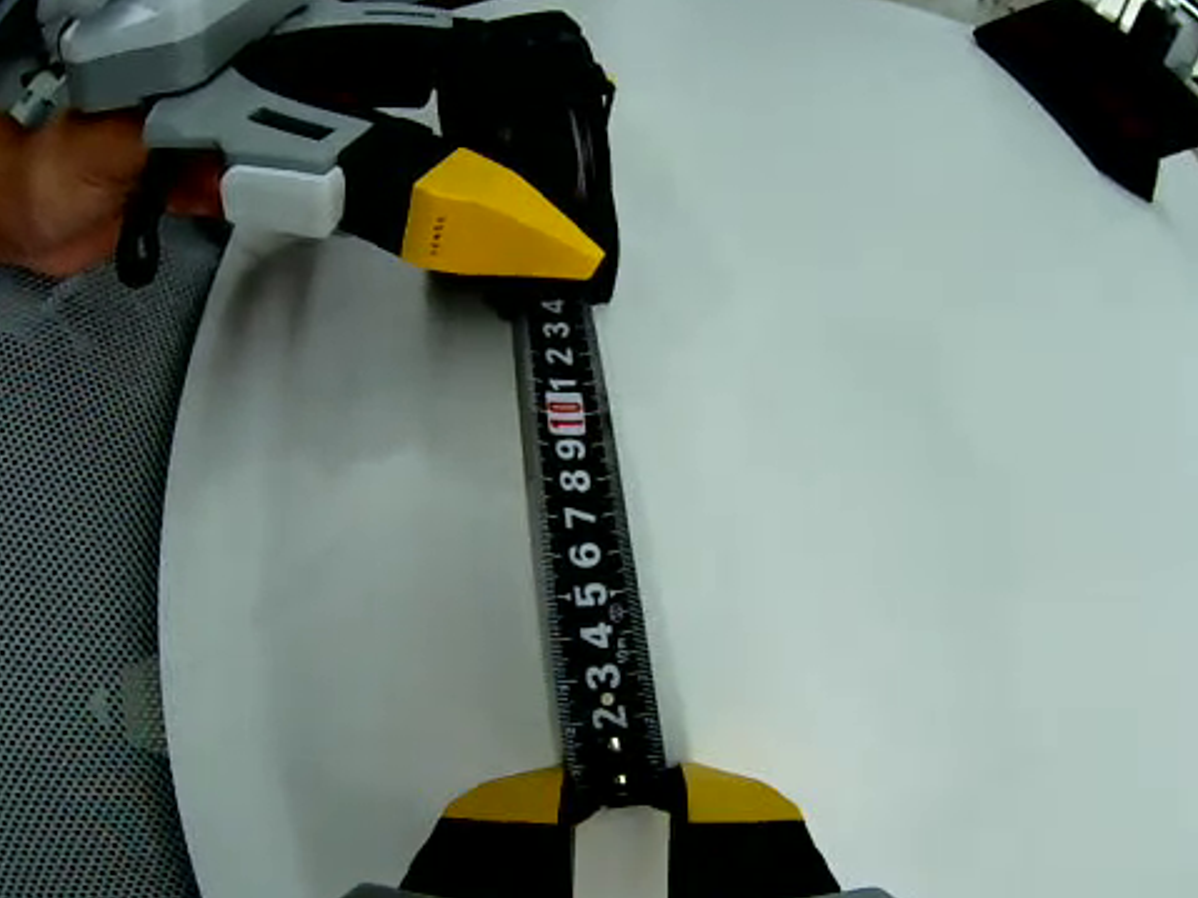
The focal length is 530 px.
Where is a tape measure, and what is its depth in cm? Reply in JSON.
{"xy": [599, 656], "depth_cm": 11.2}
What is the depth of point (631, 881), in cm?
11.4
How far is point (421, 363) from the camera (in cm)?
16.1
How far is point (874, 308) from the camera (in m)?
0.160
